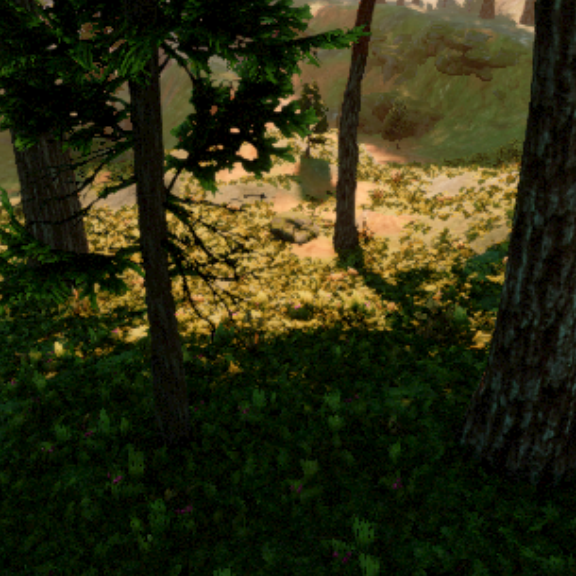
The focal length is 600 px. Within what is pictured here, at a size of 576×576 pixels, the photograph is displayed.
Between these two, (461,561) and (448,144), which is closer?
(461,561)

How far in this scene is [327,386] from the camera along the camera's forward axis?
929 centimetres

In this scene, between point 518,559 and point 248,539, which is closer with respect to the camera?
point 518,559

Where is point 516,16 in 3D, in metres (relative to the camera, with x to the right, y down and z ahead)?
(21.21, -25.37, 52.85)

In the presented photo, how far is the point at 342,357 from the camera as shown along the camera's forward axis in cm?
1017

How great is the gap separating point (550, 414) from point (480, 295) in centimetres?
726

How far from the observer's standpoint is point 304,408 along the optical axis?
887cm

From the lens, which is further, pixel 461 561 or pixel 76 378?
pixel 76 378

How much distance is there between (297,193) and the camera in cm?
2517

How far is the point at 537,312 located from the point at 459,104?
39.9 m

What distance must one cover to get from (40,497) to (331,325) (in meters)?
5.92

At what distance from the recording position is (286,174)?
26546 mm

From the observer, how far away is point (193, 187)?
27141 mm

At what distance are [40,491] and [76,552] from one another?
1470mm

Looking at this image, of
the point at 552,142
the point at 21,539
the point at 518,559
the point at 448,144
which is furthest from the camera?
the point at 448,144

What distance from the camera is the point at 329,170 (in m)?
27.8

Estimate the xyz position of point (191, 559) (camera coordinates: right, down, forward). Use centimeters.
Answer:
(-100, 272, 680)

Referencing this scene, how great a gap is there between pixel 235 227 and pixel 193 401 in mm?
13370

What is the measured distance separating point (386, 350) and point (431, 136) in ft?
116

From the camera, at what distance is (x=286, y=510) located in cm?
731

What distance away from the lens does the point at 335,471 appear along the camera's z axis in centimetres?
771

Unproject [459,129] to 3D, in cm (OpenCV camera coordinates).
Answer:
(1203, -1132, 4122)

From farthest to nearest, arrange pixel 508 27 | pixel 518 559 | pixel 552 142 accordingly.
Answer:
pixel 508 27 → pixel 518 559 → pixel 552 142
